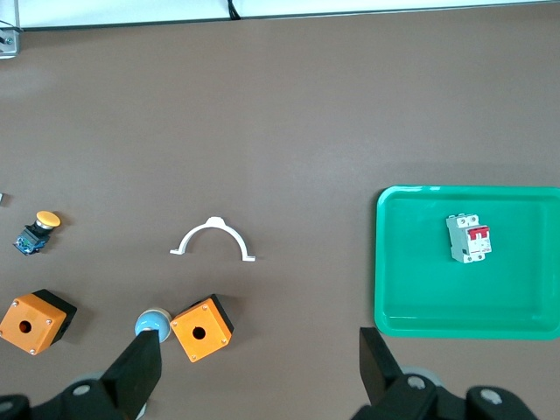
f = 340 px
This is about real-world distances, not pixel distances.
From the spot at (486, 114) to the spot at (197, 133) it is 514 mm.
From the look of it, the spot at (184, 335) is 560 mm from the camera.
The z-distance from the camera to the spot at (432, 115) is 596 mm.
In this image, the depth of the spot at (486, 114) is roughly 593 mm.
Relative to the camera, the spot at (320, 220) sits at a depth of 609 mm.
